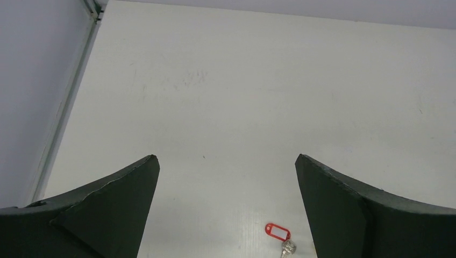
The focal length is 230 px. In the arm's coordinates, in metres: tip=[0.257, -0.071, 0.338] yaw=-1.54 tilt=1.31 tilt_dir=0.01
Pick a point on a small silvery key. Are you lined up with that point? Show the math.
Small silvery key: pixel (289, 245)
Going straight down, the gripper lands at: (217, 211)
Offset right in the picture ≈ 0.131 m
Offset up in the picture ≈ -0.057 m
Picture right, in the arm's axes = (cos(yaw), sin(yaw)) = (cos(-1.54), sin(-1.54)) = (0.031, -1.000)
Picture up, in the arm's axes = (-sin(yaw), cos(yaw)) = (1.000, 0.031)
Move = offset right * picture right + offset up * picture up = 0.131 * (0.031, -1.000) + (-0.057) * (1.000, 0.031) = (-0.053, -0.133) m
Goal = tip + move = (0.257, -0.071) + (-0.053, -0.133) = (0.204, -0.204) m
Distance to move = sqrt((-0.053)^2 + (-0.133)^2) = 0.143 m
Lined up (within 0.02 m)? 0.143 >= 0.02, so no
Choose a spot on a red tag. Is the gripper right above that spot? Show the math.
Red tag: pixel (276, 231)
Going straight down, the gripper lands at: (217, 211)
Offset right in the picture ≈ 0.109 m
Offset up in the picture ≈ -0.033 m
Picture right, in the arm's axes = (cos(yaw), sin(yaw)) = (cos(-1.54), sin(-1.54)) = (0.031, -1.000)
Picture up, in the arm's axes = (-sin(yaw), cos(yaw)) = (1.000, 0.031)
Move = offset right * picture right + offset up * picture up = 0.109 * (0.031, -1.000) + (-0.033) * (1.000, 0.031) = (-0.030, -0.110) m
Goal = tip + move = (0.257, -0.071) + (-0.030, -0.110) = (0.227, -0.181) m
Distance to move = sqrt((-0.030)^2 + (-0.110)^2) = 0.114 m
Lined up (within 0.02 m)? 0.114 >= 0.02, so no
